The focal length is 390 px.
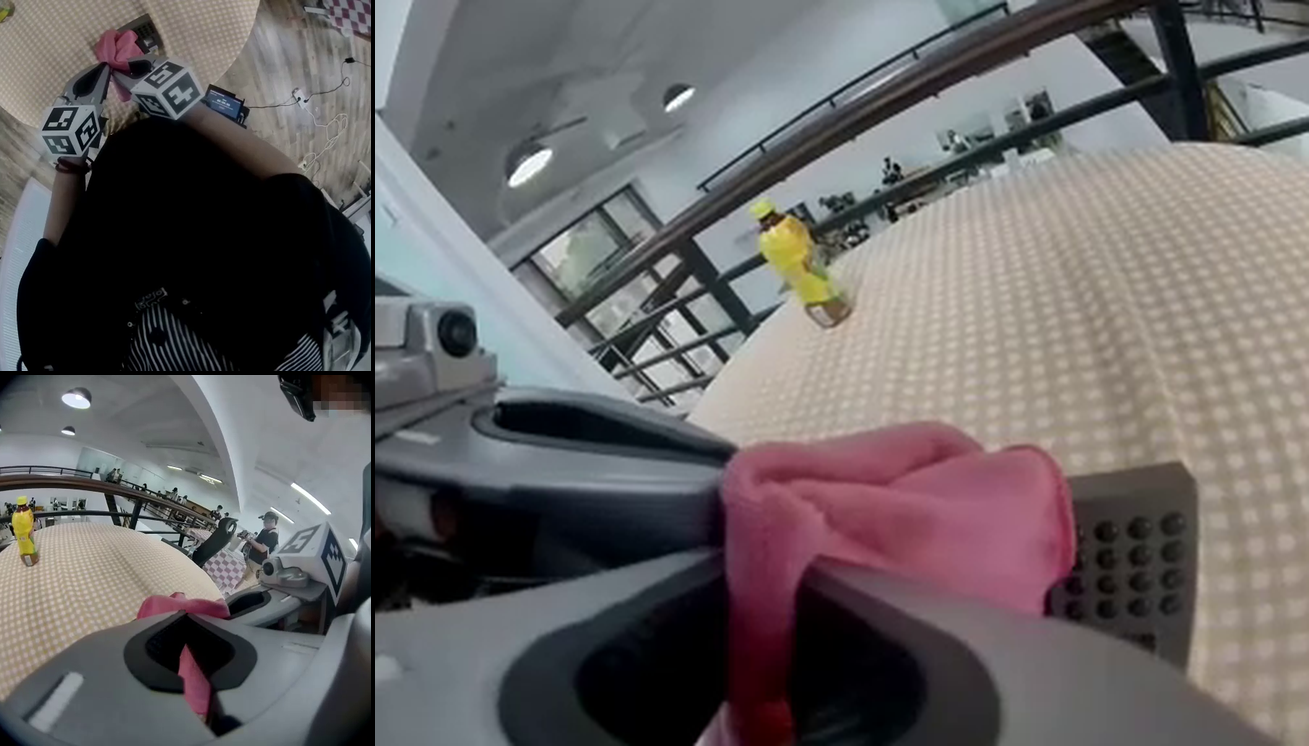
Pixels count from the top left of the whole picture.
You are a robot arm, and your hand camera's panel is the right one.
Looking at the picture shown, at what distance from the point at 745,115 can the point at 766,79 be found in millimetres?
697

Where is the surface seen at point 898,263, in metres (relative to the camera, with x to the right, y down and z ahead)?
(0.096, -0.176, 0.634)

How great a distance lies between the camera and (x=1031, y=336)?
1.271 feet

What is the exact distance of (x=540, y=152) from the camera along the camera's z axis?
260.3 cm

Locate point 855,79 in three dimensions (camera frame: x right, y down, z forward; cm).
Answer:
(36.5, -445.3, 521.3)

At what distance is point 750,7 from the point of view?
4.18 meters

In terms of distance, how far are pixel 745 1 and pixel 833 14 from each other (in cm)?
128.2

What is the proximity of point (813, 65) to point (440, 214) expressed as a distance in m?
5.91

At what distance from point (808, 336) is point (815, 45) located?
21.028 feet

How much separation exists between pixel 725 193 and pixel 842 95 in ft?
19.13

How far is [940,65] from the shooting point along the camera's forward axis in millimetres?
686

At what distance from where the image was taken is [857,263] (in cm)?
71.7

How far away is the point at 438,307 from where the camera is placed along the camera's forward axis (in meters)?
0.09

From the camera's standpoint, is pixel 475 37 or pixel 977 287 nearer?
pixel 977 287

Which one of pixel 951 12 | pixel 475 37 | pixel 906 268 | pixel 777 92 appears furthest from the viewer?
pixel 777 92

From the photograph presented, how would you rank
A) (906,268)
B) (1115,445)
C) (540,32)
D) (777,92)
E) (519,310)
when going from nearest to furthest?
(1115,445), (906,268), (519,310), (540,32), (777,92)

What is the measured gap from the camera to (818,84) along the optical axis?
525.9 cm

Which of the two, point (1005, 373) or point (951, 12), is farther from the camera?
point (951, 12)

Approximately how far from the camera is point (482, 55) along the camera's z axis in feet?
6.92

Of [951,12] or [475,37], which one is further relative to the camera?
[951,12]

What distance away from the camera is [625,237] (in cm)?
565.6

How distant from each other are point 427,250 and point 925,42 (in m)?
6.44

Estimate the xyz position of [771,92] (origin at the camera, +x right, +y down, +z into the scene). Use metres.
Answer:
(-0.948, -4.452, 5.344)
